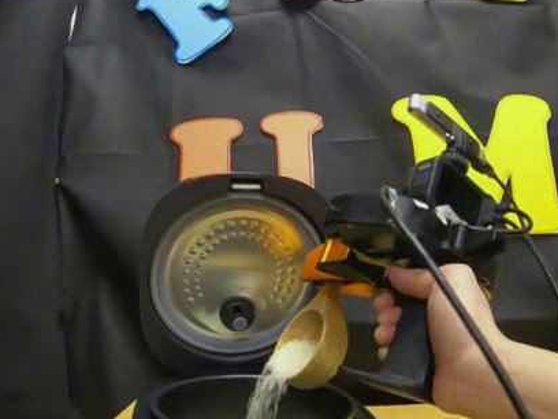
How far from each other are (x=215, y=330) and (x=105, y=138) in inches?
25.86

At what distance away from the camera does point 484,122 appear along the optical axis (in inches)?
29.83

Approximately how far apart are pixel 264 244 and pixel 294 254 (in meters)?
0.036

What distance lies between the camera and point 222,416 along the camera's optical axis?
367mm

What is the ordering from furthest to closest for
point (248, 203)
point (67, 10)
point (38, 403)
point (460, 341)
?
point (67, 10), point (38, 403), point (248, 203), point (460, 341)

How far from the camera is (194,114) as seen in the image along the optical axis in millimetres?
937

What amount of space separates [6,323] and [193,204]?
24.41 inches

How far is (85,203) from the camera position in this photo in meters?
0.878

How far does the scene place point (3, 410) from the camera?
26.97 inches

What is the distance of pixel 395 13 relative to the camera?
846 millimetres

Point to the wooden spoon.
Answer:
[326,341]

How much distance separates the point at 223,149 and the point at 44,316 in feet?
1.898

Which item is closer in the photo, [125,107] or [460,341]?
[460,341]

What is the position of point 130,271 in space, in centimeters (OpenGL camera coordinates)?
(-30.5, -14.6, -84.9)

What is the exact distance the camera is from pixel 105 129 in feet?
3.077

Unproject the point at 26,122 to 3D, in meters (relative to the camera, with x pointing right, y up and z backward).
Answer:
(-0.560, 0.247, -0.859)

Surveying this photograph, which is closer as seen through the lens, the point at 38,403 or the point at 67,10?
the point at 38,403

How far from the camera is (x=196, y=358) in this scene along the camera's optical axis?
460 millimetres
